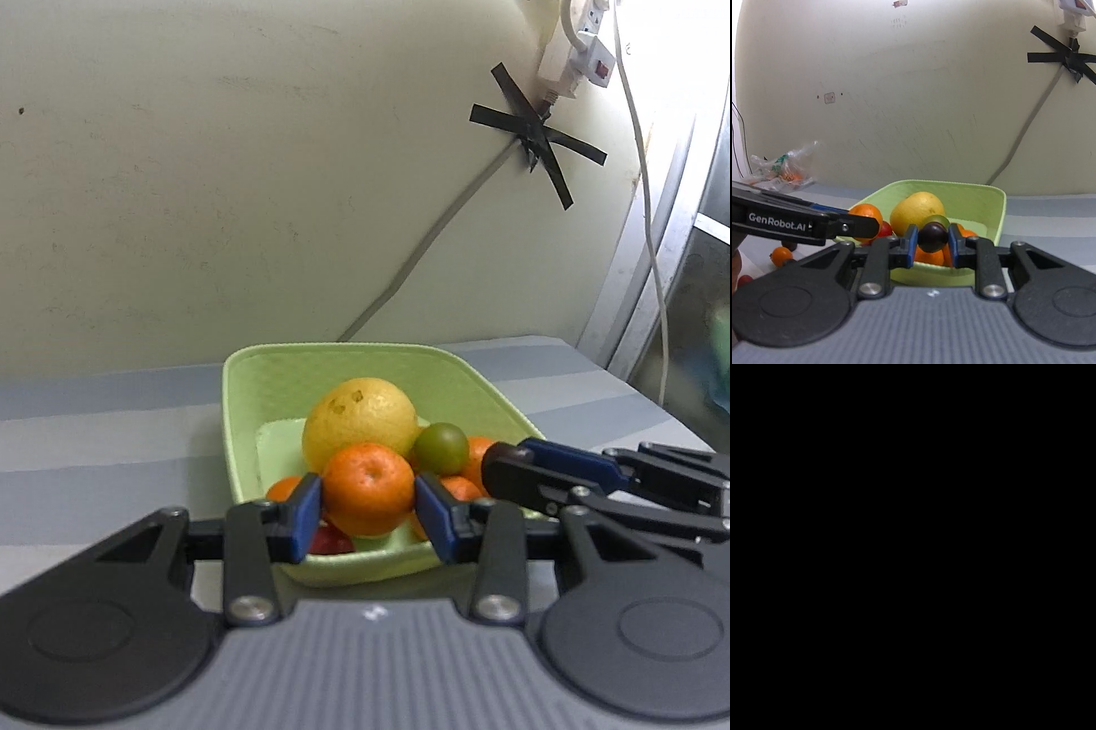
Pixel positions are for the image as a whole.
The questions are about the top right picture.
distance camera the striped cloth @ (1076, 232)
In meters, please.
Its depth is about 0.230 m.
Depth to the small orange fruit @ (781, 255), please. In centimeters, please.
19.7 cm, roughly.
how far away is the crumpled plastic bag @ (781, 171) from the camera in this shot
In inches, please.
17.9 in from the camera.
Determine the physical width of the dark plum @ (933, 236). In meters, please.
0.022 m, roughly.
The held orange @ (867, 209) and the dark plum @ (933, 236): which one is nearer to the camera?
Should be the dark plum.
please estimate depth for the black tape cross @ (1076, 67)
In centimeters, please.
It's 25.3 cm away.
